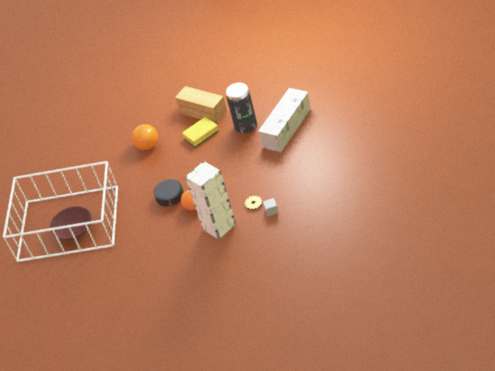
The cube located at column 271, row 207 appears at a camera distance of 2.61 m.
The estimated depth of the block located at column 201, row 104 from the camera is 2.92 m.
Between the cube located at column 271, row 207 and the spot at column 276, row 151, the distance is 0.26 m.
By my estimate, the can located at column 168, row 192 is 2.72 m from the camera.
